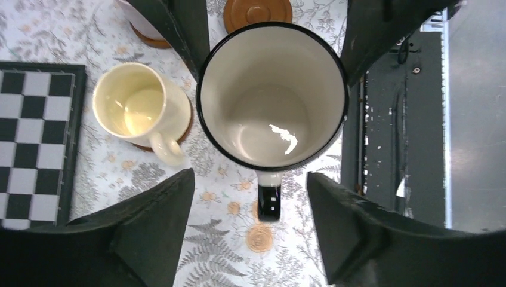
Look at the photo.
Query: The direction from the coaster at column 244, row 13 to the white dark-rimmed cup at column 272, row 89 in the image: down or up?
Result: down
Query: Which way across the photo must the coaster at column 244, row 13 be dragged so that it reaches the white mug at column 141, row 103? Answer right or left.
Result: left
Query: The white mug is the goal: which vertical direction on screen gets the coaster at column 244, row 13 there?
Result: down
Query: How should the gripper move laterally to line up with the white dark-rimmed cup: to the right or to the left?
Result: right
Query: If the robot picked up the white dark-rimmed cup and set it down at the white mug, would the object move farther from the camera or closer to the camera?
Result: farther
